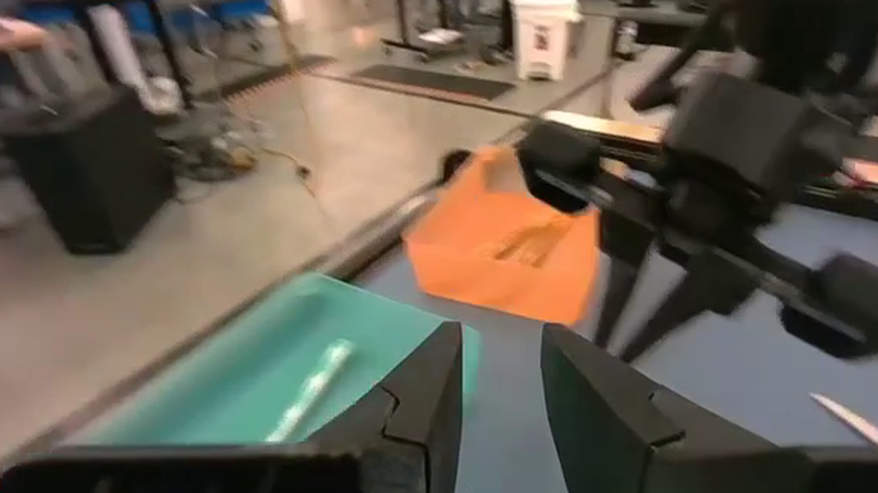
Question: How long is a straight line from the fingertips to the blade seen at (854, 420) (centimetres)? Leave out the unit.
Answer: 40.6

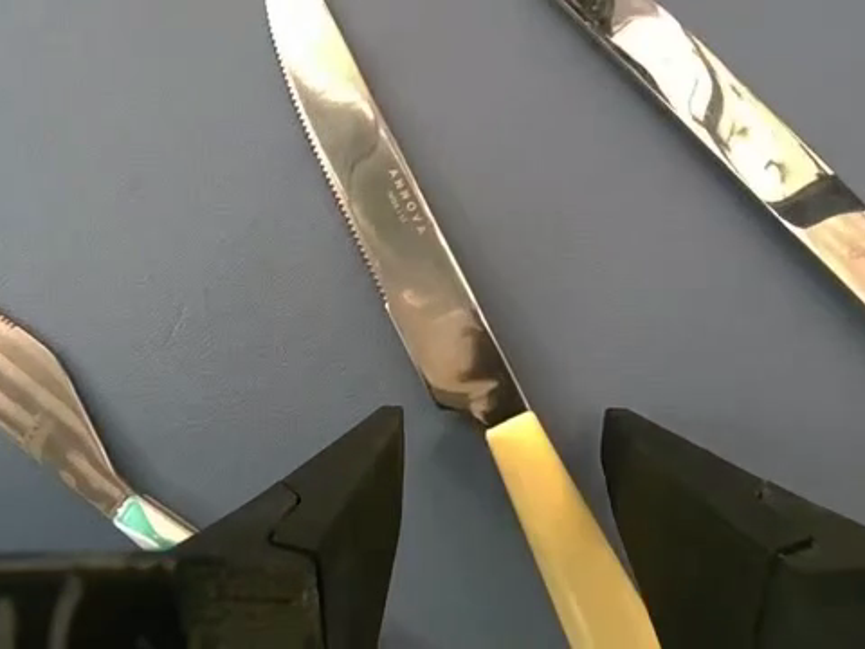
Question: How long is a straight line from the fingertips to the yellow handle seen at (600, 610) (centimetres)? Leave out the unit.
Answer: 3.4

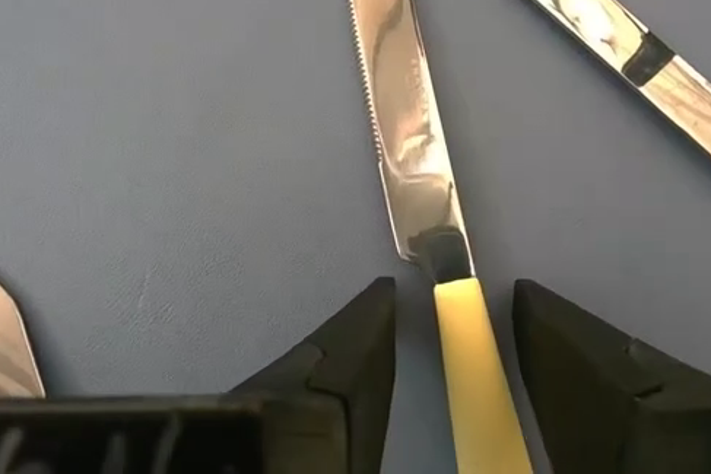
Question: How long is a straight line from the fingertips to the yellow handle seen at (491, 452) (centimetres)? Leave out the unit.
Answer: 3.4

